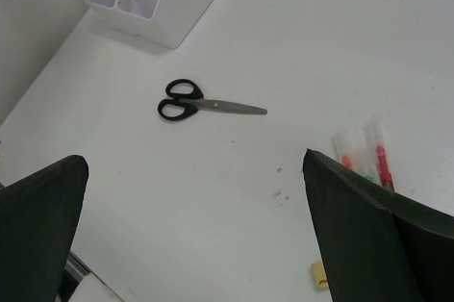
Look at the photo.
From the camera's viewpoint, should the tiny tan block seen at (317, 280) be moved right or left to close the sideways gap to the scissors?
left
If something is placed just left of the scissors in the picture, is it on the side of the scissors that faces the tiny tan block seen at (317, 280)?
no
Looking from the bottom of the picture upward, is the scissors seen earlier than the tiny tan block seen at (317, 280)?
no
